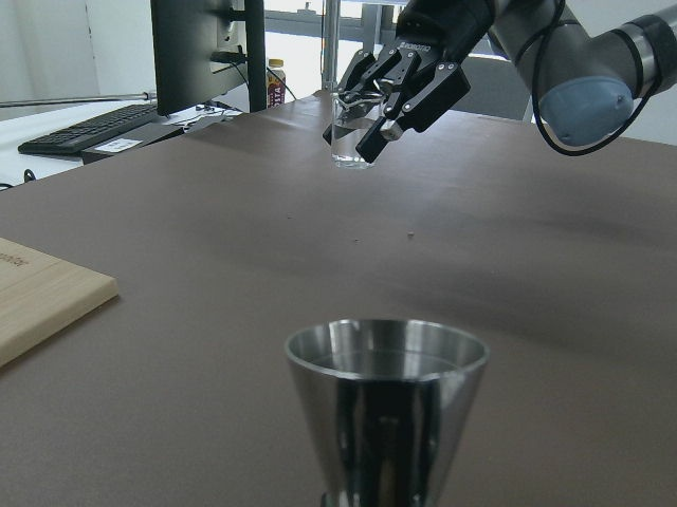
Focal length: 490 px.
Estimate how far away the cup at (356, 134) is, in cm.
43.1
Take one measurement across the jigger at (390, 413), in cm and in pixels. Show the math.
Physical size ≈ 3.7 cm
Endpoints: (305, 413), (467, 413)
Size in the image = 467 - 305 = 162 px
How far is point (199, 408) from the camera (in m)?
0.33
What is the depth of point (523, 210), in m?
0.67
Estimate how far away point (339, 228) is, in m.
0.58
